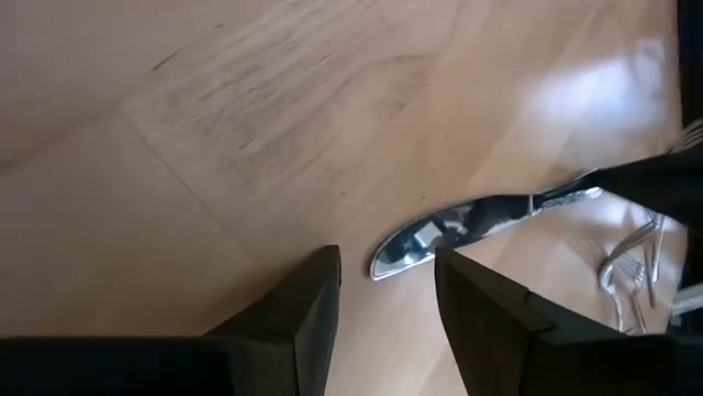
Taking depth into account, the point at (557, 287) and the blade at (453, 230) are 123 mm apart.
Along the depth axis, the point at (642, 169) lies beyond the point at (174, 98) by 140 mm.
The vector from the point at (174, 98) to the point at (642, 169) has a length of 254 mm.
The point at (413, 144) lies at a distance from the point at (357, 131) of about 26 mm.
